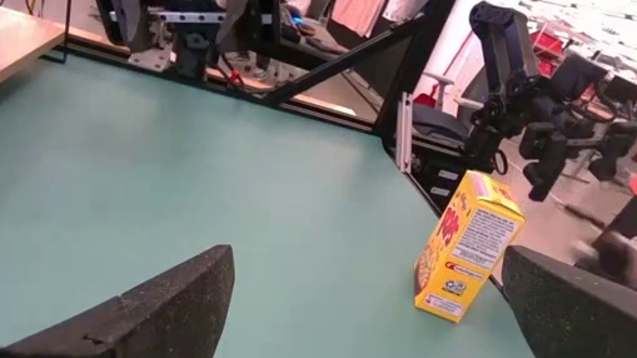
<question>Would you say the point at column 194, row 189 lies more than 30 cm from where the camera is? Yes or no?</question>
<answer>Yes</answer>
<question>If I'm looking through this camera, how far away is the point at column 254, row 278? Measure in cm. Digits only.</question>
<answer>33.3</answer>
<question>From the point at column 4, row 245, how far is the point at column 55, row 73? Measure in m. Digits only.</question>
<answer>0.339</answer>
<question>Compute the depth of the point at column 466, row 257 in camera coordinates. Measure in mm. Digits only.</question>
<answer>340</answer>
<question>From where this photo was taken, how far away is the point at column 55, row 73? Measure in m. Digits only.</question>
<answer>0.535</answer>
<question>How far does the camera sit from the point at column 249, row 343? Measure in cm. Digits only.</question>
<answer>27.5</answer>
